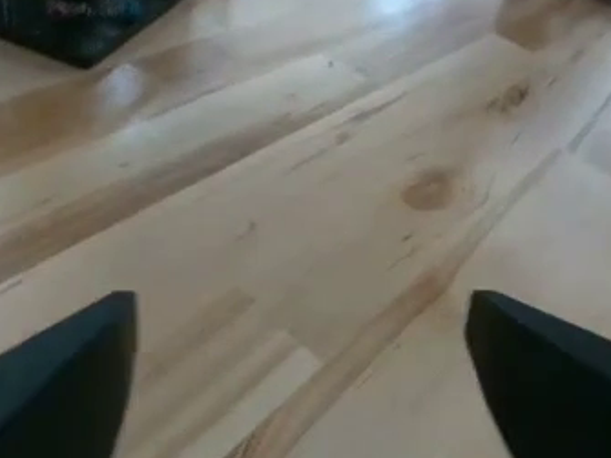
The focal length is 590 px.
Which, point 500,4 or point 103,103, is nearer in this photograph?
point 103,103

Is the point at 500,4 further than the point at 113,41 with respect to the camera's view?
Yes

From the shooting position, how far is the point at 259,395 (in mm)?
175

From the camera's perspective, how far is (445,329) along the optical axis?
21.3cm

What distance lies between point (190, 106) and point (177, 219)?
0.076 metres

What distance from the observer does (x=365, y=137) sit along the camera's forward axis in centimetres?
28.8

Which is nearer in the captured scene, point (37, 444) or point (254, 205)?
point (37, 444)

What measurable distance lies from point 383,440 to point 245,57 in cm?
21.7

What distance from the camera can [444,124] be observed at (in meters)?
0.316

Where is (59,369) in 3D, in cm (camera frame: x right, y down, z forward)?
(-3.1, 1.7, 7.1)

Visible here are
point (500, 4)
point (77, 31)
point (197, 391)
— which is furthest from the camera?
point (500, 4)

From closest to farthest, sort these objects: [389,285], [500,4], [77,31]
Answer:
[389,285] < [77,31] < [500,4]

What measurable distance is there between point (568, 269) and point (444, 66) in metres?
0.163

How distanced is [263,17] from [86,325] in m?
0.307

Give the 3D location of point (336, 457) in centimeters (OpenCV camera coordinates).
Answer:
(0.8, 6.4, 16.8)

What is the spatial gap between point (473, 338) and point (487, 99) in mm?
268

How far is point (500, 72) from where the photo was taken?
0.380 m

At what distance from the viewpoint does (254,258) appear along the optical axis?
214 millimetres

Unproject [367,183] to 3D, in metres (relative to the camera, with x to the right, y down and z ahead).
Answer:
(0.027, -0.020, 0.263)

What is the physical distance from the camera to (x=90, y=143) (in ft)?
0.776

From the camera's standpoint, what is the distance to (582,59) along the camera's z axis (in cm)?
42.7

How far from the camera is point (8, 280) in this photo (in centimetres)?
18.0

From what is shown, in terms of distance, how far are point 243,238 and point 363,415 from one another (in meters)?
0.077
